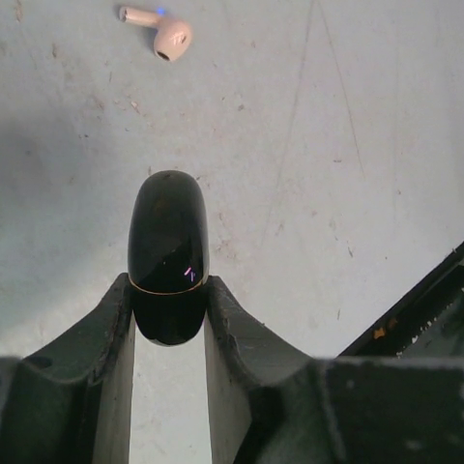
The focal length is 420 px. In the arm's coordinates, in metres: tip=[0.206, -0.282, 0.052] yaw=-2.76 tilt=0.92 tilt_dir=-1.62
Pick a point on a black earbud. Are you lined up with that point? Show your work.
Black earbud: at (167, 260)
Where the gripper would land if lowered straight down: (127, 265)
Gap right in the picture ≈ -0.019 m (measured parallel to the ground, though from here the point appears right of the landing spot)
Gap up in the picture ≈ 0.013 m
Picture right, in the arm's axes = (cos(yaw), sin(yaw)) = (cos(-2.76), sin(-2.76)) = (-0.928, -0.372)
Picture up, in the arm's axes = (-sin(yaw), cos(yaw)) = (0.372, -0.928)
Move = gap right × picture right + gap up × picture up = -0.019 × (-0.928, -0.372) + 0.013 × (0.372, -0.928) = (0.022, -0.005) m
Target = tip + move = (0.206, -0.282) + (0.022, -0.005) = (0.228, -0.287) m
Distance to move = √(0.022² + (-0.005)²) = 0.023 m
Lined up (within 0.02 m)? 0.023 ≥ 0.02, so no
